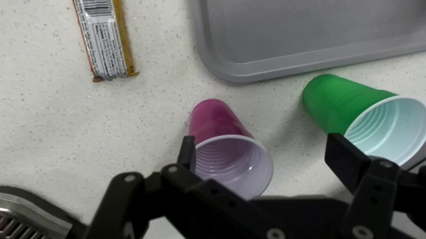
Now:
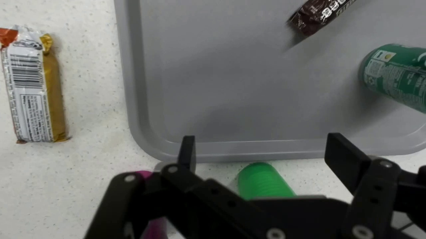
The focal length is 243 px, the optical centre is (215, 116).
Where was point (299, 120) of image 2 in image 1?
[364, 19]
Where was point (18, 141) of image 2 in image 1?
[94, 79]
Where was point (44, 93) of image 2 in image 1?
[113, 20]
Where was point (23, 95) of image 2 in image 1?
[95, 24]
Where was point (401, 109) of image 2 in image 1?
out of view
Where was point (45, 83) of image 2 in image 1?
[114, 8]
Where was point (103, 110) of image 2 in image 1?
[166, 37]
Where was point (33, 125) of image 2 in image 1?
[107, 57]
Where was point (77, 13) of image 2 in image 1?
out of view
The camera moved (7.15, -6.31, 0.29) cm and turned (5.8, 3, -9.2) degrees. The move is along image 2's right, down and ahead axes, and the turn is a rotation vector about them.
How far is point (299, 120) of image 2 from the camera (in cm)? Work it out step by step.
Same point in image 1: (364, 19)
Lens distortion: small
With the camera's turn undone = (364, 19) rotated by (-5.8, -3, 9.2) degrees = (354, 71)
Shift in x = 354 − 299 = 55 px
Pixels from centre = 354 − 215 = 139 px
Depth = (focal length × move right − pixels from centre × move ahead) / shift = (243 × 7.15 − 139 × 0.29) / 55 = (1737.45 − 40.31) / 55 = 1697.14 / 55 = 30.9 cm
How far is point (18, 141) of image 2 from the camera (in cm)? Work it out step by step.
Same point in image 1: (94, 79)
Lens distortion: small
With the camera's turn undone = (94, 79) rotated by (-5.8, -3, 9.2) degrees = (85, 83)
Shift in x = 85 − 18 = 67 px
Pixels from centre = 85 − 215 = -130 px
Depth = (focal length × move right − pixels from centre × move ahead) / shift = (243 × 7.15 − (-130) × 0.29) / 67 = (1737.45 − (-37.7)) / 67 = 1775.15 / 67 = 26.5 cm
